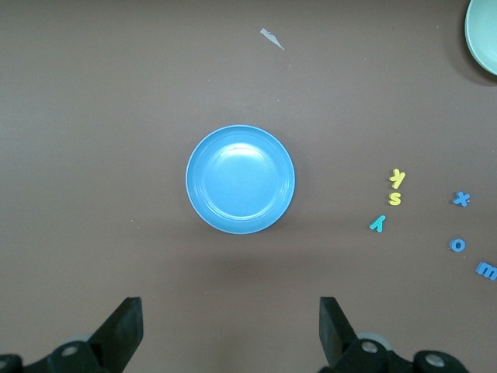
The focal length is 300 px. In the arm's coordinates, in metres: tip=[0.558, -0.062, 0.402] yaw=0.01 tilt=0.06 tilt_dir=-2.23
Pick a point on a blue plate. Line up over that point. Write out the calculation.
Blue plate: at (240, 179)
Where the gripper would land: (253, 194)
Offset right in the image ≈ -0.025 m
Offset up in the image ≈ 0.027 m
Image right, in the arm's axes = (cos(yaw), sin(yaw)) = (cos(0.01), sin(0.01)) = (1.000, 0.010)
Image up, in the arm's axes = (-sin(yaw), cos(yaw)) = (-0.010, 1.000)
Move = offset right · image right + offset up · image up = -0.025 · (1.000, 0.010) + 0.027 · (-0.010, 1.000) = (-0.025, 0.027) m
New position = tip + move = (0.558, -0.062) + (-0.025, 0.027) = (0.533, -0.035) m
Length of the move = √((-0.025)² + 0.027²) = 0.037 m
Lined up to begin with (within 0.02 m)? 0.037 ≥ 0.02, so no
